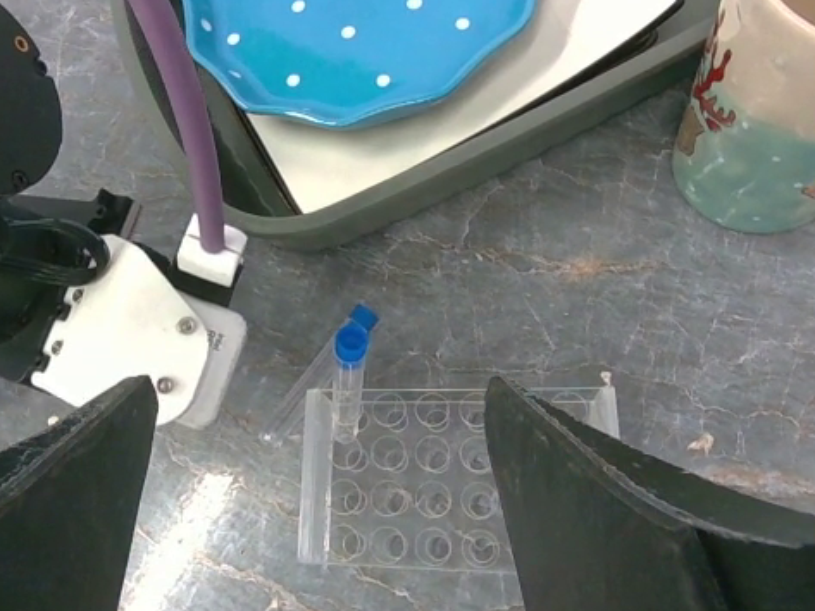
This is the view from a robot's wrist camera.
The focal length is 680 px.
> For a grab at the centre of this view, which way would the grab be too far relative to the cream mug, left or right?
left
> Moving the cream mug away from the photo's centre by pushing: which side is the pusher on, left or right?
left
